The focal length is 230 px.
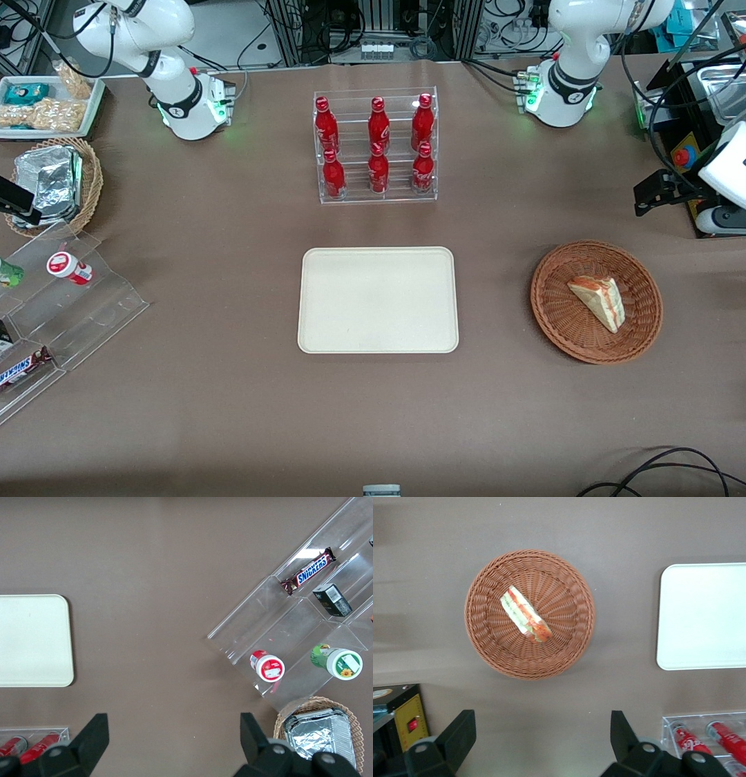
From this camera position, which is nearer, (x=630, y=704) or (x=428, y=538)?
(x=428, y=538)

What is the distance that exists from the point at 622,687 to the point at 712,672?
0.24 m

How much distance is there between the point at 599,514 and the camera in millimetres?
529

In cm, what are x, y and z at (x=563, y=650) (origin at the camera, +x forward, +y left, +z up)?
(56.6, -0.9, -3.3)

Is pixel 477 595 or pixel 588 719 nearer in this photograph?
pixel 477 595

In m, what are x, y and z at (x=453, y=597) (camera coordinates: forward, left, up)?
(0.559, 0.257, 0.095)

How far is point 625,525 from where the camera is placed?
1.753 feet

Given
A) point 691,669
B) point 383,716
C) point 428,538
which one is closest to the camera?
point 383,716

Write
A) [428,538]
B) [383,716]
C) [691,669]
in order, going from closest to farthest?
1. [383,716]
2. [428,538]
3. [691,669]

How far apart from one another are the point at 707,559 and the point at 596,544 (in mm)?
273

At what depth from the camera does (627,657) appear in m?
0.59

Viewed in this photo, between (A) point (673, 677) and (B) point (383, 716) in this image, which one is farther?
(A) point (673, 677)

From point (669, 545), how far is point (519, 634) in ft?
1.37

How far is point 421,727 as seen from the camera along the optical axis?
582mm

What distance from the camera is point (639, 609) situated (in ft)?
1.87

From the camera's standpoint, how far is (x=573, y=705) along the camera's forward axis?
61.6cm

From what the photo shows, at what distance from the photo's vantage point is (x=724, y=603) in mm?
568

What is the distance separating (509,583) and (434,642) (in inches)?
9.58

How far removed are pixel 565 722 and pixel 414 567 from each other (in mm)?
541

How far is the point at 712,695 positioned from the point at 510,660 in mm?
549

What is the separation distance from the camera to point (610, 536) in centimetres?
53.8

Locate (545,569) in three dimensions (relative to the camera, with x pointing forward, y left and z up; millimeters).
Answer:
(537, 33, 155)

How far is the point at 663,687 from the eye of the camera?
609mm
